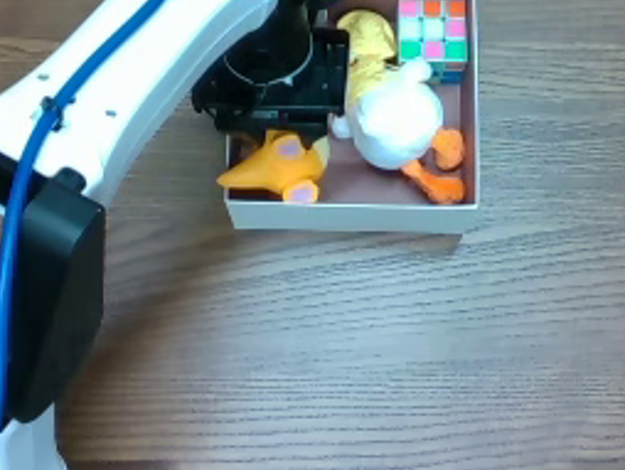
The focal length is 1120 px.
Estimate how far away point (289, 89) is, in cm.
72.2
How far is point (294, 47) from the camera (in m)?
0.691
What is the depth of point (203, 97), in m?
0.731
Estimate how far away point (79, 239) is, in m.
0.439
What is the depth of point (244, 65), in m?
0.695
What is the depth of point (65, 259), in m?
0.439
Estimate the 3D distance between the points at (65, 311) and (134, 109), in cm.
9.0
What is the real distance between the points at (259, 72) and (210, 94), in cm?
5.0
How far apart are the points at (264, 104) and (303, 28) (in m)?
0.065
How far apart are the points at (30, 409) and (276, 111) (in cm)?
28.9
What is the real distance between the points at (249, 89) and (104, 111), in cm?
23.9
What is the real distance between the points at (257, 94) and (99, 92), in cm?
23.9
